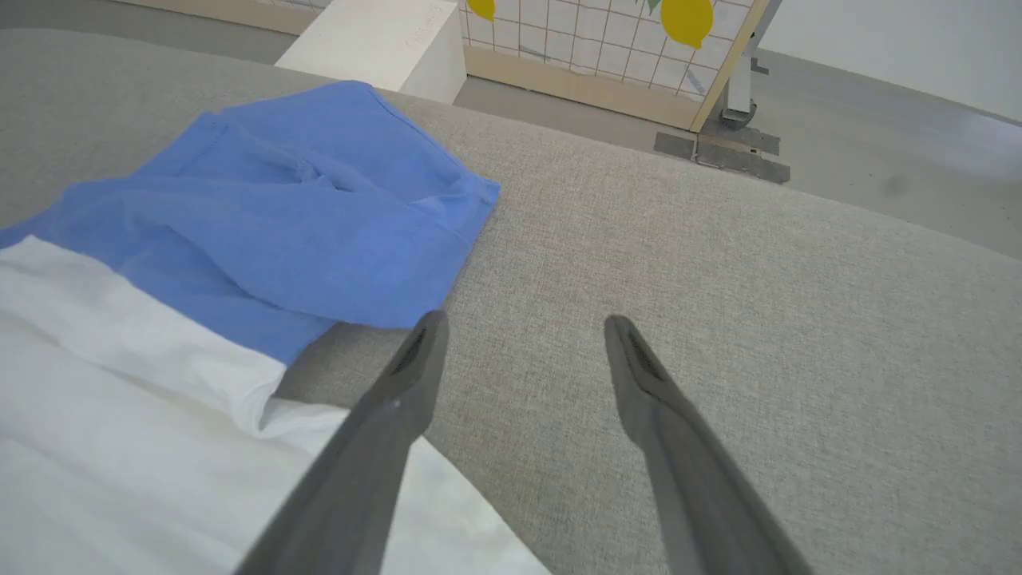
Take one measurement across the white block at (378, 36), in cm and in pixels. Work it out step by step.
Real size: about 26.3 cm
Edge pixels: (312, 22), (463, 55)
Size in the image = sqrt((463 - 312)^2 + (55 - 22)^2) = 155 px
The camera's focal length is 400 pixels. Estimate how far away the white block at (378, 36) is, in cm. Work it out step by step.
Depth = focal length * real size / size in the image = 400 * 26.3 / 155 = 67.9 cm
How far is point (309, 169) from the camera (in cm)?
21.7
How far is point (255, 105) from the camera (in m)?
0.262
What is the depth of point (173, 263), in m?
0.167
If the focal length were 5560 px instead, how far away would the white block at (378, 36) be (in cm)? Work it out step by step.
Depth = focal length * real size / size in the image = 5560 * 26.3 / 155 = 943.4 cm
